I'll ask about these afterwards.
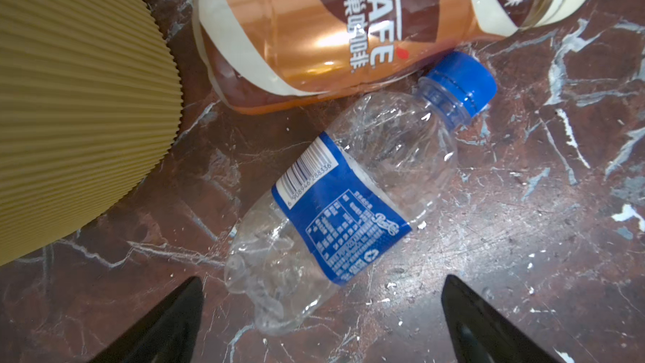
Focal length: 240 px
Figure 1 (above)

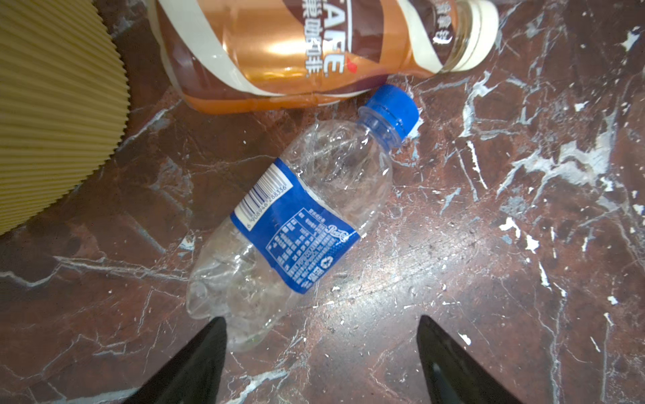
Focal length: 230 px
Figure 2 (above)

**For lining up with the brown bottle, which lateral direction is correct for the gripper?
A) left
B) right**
A

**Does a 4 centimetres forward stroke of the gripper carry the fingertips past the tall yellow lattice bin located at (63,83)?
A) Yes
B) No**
B

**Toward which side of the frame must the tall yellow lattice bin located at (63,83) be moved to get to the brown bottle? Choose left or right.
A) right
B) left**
A

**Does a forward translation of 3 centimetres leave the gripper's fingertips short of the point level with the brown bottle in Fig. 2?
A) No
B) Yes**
B

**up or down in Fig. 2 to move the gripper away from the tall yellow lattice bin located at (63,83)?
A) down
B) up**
A

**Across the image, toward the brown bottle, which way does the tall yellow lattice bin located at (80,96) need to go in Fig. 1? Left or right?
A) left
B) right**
B

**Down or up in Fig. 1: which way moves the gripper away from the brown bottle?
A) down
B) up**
A

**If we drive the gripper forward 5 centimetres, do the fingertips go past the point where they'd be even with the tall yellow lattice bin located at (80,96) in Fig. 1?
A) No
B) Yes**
B

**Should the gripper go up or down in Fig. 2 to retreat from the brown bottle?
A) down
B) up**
A

